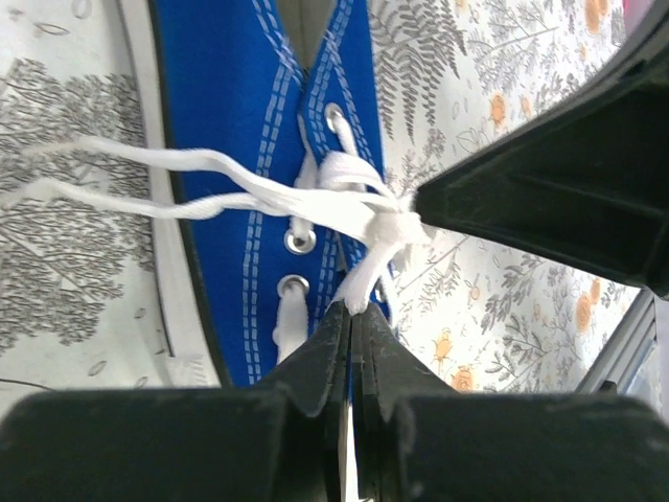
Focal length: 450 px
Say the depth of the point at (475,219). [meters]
0.159

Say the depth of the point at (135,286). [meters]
0.159

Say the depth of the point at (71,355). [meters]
0.146

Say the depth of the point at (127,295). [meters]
0.157

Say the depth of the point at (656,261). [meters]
0.135

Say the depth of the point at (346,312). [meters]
0.130

